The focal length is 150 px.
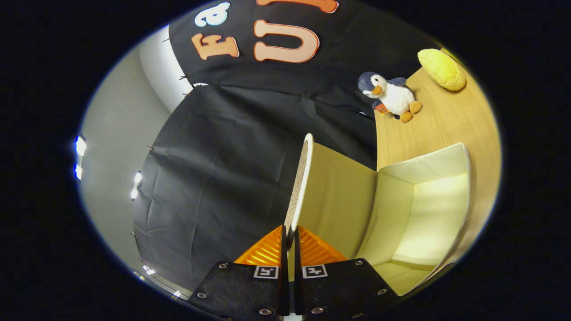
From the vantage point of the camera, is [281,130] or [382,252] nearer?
[382,252]

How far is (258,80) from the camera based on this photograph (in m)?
0.793

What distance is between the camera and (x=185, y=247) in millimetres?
662

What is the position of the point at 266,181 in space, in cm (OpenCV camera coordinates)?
(-13.0, 9.8, 80.6)

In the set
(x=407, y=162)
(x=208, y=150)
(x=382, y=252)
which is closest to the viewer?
(x=407, y=162)

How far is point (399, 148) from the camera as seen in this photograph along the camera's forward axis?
1.336ft

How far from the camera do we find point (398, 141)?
416mm

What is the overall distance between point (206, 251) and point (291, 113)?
3.855 ft

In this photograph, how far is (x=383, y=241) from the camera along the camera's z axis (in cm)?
22.0

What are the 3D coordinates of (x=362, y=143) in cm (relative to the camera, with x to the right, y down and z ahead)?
(48.1, -17.5, 87.9)

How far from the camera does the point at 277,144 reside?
2.790 ft

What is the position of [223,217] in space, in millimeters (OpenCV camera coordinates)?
(-387, 340, 743)

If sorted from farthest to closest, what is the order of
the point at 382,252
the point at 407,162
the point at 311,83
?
the point at 311,83, the point at 382,252, the point at 407,162

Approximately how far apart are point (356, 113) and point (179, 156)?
124.8cm

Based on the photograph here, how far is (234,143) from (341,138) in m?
0.669

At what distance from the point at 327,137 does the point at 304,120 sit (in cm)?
19.1

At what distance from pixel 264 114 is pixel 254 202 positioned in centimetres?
62.5

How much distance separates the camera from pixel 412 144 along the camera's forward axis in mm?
346

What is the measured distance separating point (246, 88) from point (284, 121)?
40.0cm

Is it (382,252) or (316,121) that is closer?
(382,252)

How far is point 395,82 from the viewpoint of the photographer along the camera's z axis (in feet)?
0.949

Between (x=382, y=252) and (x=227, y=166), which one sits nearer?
(x=382, y=252)

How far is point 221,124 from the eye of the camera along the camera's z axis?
0.882 m
